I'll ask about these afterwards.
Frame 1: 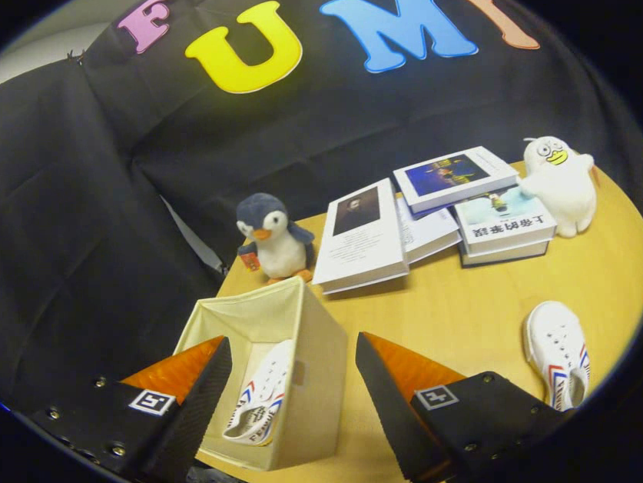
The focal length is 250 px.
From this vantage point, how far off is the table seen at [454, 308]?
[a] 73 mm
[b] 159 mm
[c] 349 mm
[c]
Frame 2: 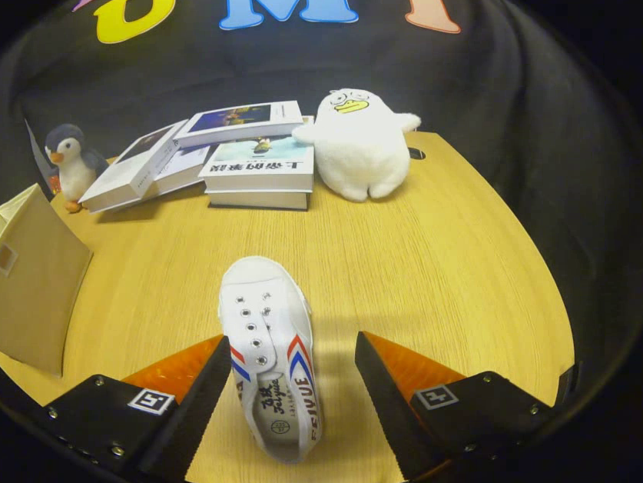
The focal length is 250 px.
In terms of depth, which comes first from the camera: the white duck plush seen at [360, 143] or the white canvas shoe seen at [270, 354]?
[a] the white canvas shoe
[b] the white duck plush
[a]
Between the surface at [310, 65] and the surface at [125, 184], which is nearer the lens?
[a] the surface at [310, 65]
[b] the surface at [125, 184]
[b]
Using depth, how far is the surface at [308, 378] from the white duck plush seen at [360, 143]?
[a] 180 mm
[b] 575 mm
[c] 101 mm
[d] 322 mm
[d]
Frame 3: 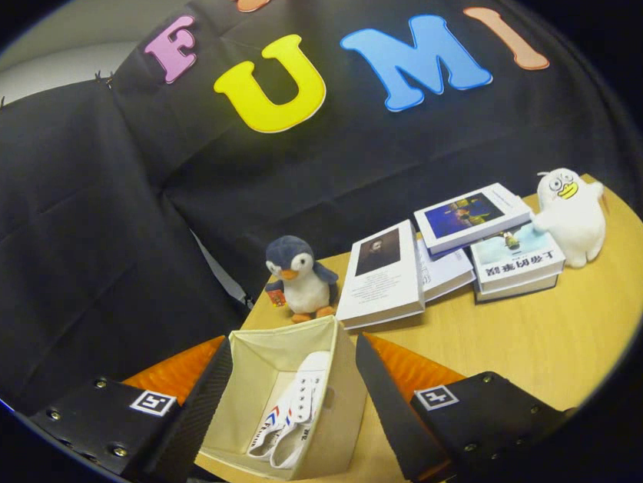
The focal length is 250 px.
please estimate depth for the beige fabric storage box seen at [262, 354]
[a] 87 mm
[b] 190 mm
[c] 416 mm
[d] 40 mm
[c]
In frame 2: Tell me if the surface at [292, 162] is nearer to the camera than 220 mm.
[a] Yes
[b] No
[b]
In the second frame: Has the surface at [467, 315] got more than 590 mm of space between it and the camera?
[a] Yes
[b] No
[b]
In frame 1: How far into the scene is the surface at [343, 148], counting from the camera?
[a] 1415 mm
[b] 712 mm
[b]
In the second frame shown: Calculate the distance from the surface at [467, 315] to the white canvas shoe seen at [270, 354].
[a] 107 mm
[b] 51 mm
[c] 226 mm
[c]
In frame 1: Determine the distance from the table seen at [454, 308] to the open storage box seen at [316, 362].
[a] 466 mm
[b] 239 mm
[b]
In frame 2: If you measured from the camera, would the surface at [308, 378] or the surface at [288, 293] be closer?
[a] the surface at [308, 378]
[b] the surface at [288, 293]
[a]
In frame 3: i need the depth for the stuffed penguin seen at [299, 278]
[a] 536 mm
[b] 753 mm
[a]
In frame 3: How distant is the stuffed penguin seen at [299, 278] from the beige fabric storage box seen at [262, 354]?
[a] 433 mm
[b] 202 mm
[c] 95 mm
[b]
